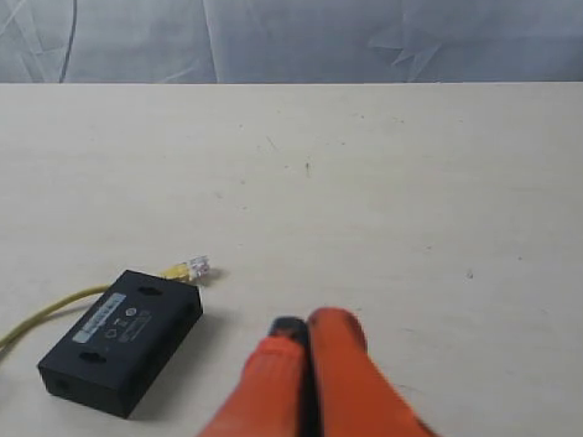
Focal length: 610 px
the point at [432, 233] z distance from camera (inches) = 17.6
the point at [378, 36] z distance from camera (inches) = 30.1
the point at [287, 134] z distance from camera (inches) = 23.3
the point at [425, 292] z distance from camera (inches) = 15.6
